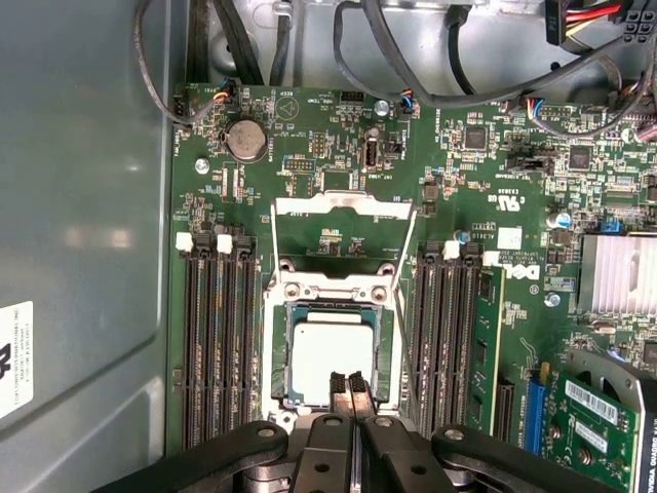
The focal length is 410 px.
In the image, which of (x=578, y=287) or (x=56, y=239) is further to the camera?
(x=578, y=287)

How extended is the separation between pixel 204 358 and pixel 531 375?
185 mm

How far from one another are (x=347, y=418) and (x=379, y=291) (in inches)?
4.27

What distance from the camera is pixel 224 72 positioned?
0.770 feet

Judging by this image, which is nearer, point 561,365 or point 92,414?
point 92,414

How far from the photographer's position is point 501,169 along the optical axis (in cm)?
22.4

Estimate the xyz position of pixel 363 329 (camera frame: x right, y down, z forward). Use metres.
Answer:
(0.020, 0.040, 0.219)

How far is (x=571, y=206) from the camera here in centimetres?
22.6

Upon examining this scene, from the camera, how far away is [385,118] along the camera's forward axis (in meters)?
0.222

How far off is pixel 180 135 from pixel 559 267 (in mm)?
224

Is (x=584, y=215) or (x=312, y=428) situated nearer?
(x=312, y=428)

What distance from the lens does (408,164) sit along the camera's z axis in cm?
22.3

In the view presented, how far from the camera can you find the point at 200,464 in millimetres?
90

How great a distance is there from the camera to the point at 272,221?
0.206 m

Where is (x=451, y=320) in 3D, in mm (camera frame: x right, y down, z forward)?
(69, 37, 226)

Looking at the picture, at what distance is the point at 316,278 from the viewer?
21.4 centimetres

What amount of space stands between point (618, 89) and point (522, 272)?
0.371 ft

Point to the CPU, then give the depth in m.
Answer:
[334, 354], 0.220 m
